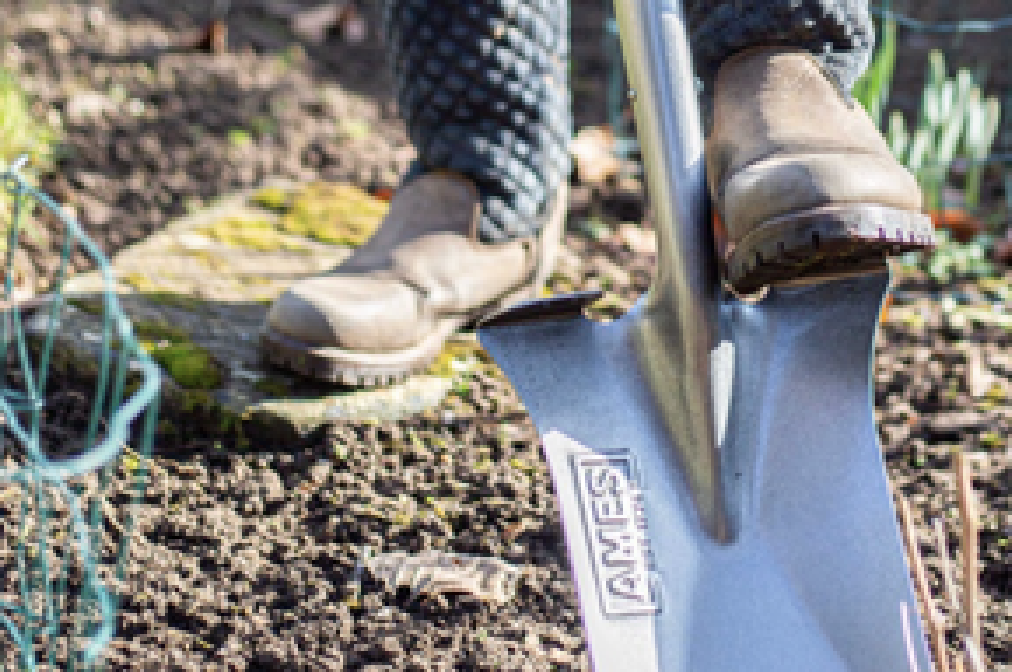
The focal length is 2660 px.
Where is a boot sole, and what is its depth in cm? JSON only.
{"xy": [376, 358], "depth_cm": 153.6}
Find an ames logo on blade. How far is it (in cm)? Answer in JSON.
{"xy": [618, 533], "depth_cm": 126.1}
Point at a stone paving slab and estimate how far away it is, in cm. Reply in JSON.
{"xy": [229, 309], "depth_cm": 162.0}
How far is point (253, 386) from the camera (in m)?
1.534
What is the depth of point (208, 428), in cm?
151.1
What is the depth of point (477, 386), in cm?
158.7
